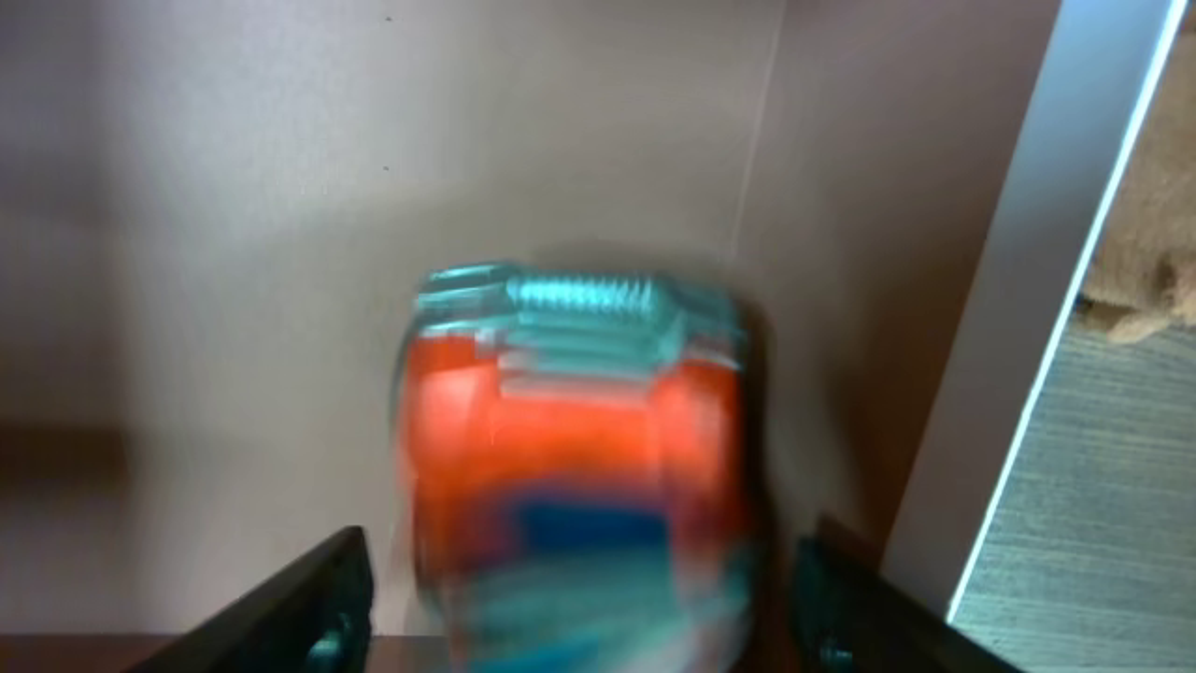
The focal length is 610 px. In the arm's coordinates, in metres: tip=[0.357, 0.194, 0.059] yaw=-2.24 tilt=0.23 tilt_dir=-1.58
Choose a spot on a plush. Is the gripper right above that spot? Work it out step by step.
Plush: pixel (1140, 281)
Spot straight below the gripper: (545, 392)
Gap right in the image ≈ 0.127 m
Gap up in the image ≈ 0.034 m
Image right, in the arm's axes = (cos(yaw), sin(yaw)) = (cos(-2.24), sin(-2.24)) = (-0.620, -0.784)
Image up, in the arm's axes = (-sin(yaw), cos(yaw)) = (0.784, -0.620)
Move = gap right * image right + gap up * image up = 0.127 * (-0.620, -0.784) + 0.034 * (0.784, -0.620) = (-0.052, -0.121) m
Target = tip + move = (0.357, 0.194) + (-0.052, -0.121) = (0.305, 0.073) m
Length of the move = sqrt((-0.052)^2 + (-0.121)^2) = 0.132 m
Lined up (within 0.02 m)? 0.132 >= 0.02, so no
